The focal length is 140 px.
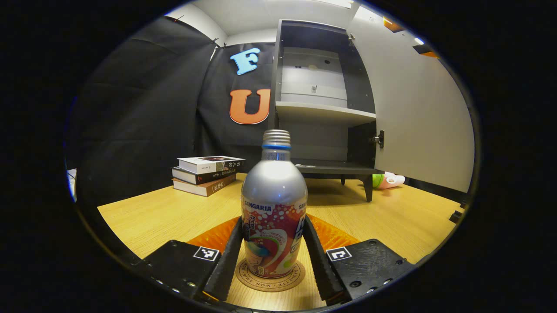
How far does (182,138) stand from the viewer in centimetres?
67.5

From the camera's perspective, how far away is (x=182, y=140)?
680 mm

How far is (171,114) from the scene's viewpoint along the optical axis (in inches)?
23.00

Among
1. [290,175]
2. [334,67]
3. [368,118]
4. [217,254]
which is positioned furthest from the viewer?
[334,67]

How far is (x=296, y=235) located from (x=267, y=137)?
9.8 centimetres

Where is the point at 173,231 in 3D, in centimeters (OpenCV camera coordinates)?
(-20.1, 16.1, 17.6)

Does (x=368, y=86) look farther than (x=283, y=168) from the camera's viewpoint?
Yes

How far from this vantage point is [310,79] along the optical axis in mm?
577

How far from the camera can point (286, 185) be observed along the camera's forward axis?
95 mm

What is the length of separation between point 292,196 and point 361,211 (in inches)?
13.49

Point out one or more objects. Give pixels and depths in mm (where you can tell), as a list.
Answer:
- dark cabinet (322, 113): 387 mm
- silver bottle (273, 204): 89 mm
- table (152, 212)
- round cork coaster (270, 281)

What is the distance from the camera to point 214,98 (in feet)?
2.565

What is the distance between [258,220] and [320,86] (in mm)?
696

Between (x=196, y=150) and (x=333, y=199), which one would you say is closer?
(x=333, y=199)

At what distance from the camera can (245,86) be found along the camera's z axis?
0.797 m

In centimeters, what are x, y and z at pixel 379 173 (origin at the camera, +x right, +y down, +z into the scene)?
(29.9, 5.3, 32.9)

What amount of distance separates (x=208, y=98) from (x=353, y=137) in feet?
2.943

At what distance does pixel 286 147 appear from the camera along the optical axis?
0.112 m
